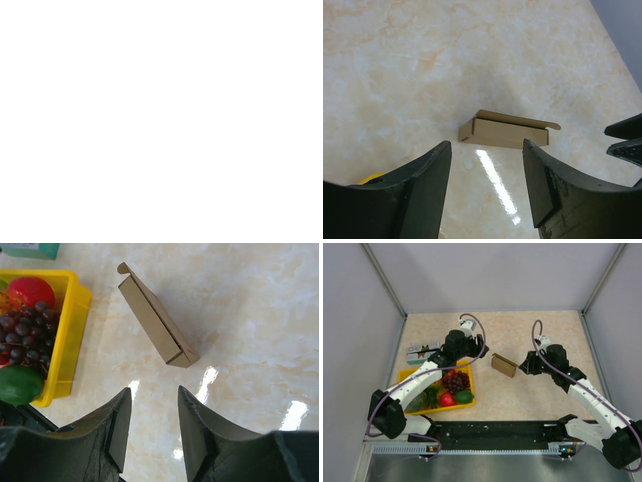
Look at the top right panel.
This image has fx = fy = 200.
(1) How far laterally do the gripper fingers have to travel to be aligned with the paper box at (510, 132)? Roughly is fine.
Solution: Right 4 cm
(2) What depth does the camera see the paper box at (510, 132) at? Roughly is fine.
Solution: Roughly 29 cm
